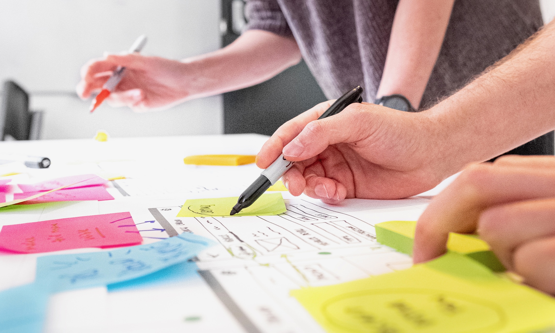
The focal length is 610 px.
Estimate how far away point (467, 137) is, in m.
0.51
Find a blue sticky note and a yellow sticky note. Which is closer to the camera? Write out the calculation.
Blue sticky note: at (116, 263), depth ≈ 35.1 cm
Yellow sticky note: at (228, 203), depth ≈ 49.2 cm
Comparison: 35.1 < 49.2
Answer: blue sticky note
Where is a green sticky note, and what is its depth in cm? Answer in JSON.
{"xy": [454, 244], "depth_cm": 33.9}
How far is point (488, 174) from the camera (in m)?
0.32
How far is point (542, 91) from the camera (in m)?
0.49
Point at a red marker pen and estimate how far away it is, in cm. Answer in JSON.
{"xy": [116, 75], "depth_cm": 88.0}
